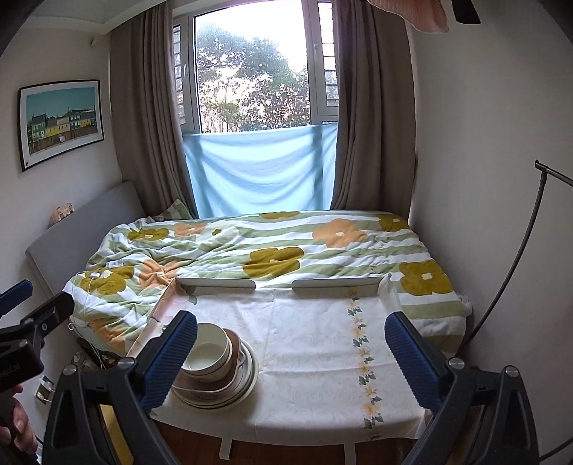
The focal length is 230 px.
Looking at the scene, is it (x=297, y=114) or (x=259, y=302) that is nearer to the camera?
(x=259, y=302)

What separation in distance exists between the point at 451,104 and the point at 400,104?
0.47 m

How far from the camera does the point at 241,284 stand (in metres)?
0.64

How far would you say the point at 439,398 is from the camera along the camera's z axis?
0.06 meters

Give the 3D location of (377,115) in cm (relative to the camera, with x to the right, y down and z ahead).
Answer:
(58.8, -77.9, 129.9)

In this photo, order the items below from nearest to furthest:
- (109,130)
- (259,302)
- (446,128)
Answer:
(259,302), (446,128), (109,130)

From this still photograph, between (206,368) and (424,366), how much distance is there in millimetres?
349

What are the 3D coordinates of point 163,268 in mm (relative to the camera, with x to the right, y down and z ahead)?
(-655, 183, 1098)

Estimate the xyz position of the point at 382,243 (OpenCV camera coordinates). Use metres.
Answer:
(0.515, 0.054, 1.162)

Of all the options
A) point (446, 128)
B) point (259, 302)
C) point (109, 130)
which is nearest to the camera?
point (259, 302)

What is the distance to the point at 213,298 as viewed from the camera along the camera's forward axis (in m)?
0.62

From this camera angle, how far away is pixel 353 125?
4.451 ft

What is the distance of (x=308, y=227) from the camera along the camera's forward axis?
4.398 ft

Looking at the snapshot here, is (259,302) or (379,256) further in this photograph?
(379,256)

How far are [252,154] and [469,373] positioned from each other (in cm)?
176.1

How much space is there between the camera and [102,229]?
3.756 ft

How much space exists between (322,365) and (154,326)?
0.45 metres

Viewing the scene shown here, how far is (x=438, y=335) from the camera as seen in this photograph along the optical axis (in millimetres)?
639

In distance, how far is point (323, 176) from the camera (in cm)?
171.4

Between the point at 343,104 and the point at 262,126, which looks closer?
the point at 343,104

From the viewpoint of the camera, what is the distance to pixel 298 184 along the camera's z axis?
174.3cm

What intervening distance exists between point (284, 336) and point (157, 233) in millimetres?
1210

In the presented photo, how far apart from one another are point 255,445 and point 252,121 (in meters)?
1.80
